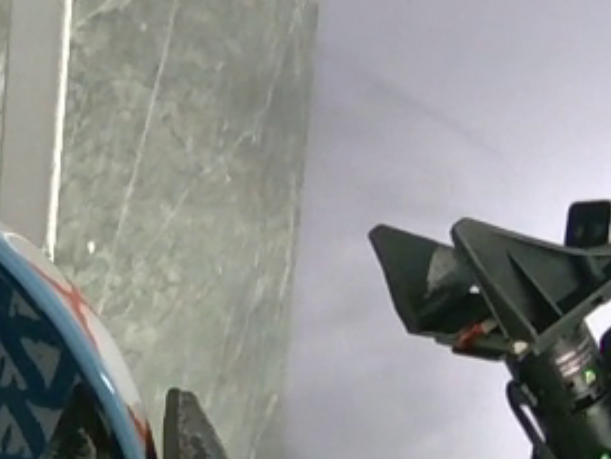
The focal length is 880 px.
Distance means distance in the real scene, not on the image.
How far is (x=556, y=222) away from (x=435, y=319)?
0.334m

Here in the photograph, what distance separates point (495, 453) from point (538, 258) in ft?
1.379

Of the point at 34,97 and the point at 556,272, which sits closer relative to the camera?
the point at 34,97

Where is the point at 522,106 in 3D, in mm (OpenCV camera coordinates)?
(209, -119, 920)

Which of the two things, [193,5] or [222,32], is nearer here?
[193,5]

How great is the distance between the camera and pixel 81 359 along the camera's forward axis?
115 mm

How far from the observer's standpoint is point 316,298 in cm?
94.6

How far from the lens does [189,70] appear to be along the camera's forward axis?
0.562 meters

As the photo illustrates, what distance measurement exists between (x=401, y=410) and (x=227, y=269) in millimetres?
331

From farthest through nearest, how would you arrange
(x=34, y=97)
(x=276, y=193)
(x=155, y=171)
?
(x=276, y=193)
(x=155, y=171)
(x=34, y=97)

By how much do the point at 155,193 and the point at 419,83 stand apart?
48.2 centimetres

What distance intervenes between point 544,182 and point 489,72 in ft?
0.402

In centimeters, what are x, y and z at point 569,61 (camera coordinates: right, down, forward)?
(25.0, -16.1, 91.6)

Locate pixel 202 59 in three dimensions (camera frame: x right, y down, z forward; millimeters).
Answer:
(-69, -112, 585)

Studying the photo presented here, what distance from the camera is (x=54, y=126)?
396mm

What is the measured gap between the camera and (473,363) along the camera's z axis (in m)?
0.913

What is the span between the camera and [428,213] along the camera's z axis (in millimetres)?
931

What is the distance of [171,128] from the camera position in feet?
1.766

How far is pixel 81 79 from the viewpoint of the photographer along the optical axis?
41.8 centimetres

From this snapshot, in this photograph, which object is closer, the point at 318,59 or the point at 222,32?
the point at 222,32

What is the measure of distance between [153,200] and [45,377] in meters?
0.372

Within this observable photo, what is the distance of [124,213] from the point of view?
478 millimetres

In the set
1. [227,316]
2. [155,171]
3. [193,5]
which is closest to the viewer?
[155,171]
